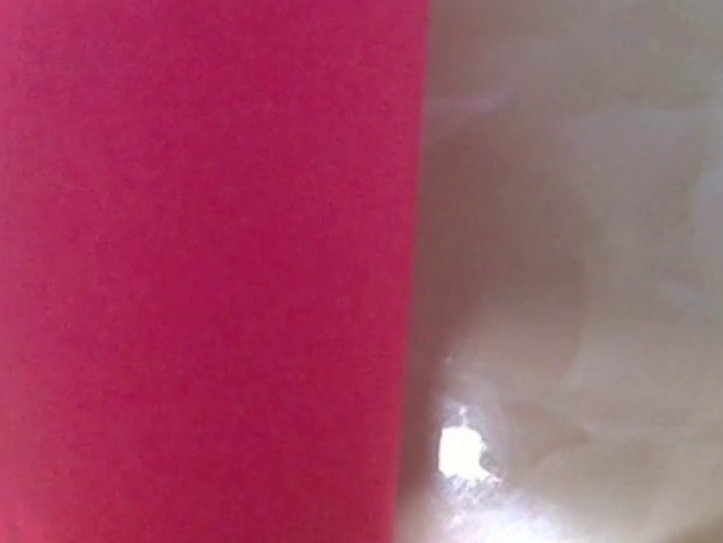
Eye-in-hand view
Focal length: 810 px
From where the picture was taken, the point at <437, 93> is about 7.5 centimeters away.
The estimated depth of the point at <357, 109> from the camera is 7.7 centimeters.
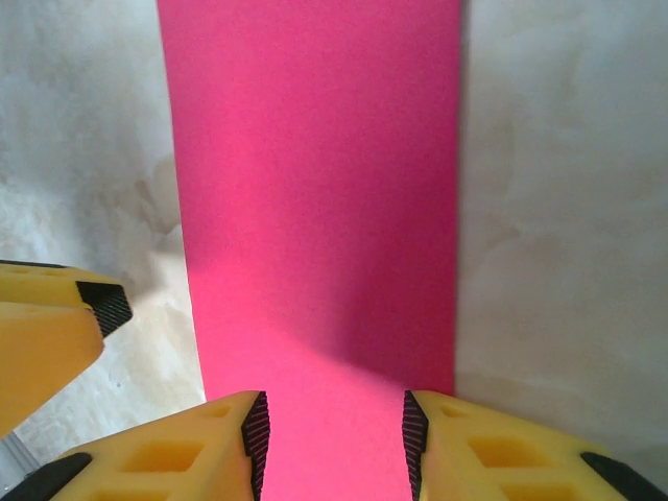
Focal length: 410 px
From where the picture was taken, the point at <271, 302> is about 12.0 centimeters away.
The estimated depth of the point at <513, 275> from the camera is 7.5 centimeters.
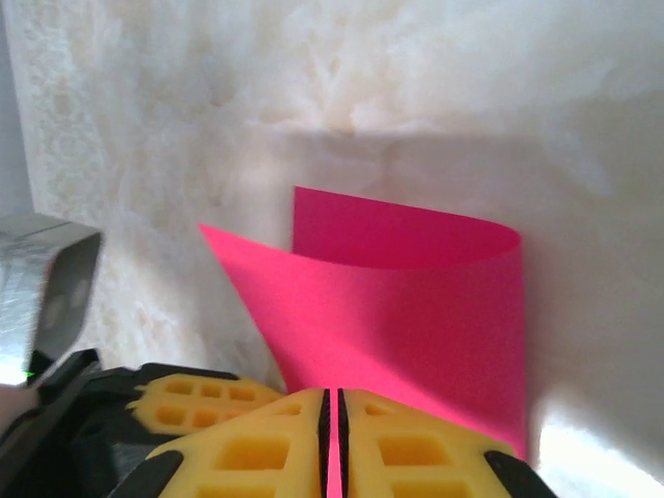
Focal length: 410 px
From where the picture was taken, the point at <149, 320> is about 27.7 centimeters away.
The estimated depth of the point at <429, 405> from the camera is 11.0 centimeters.
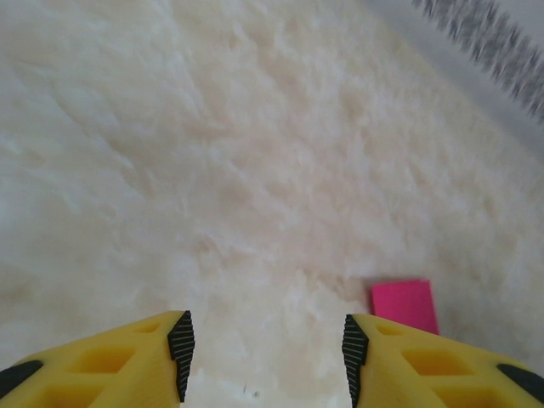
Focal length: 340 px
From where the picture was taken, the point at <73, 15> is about 25.2 centimeters away.
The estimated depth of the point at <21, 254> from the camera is 18.9 centimeters.
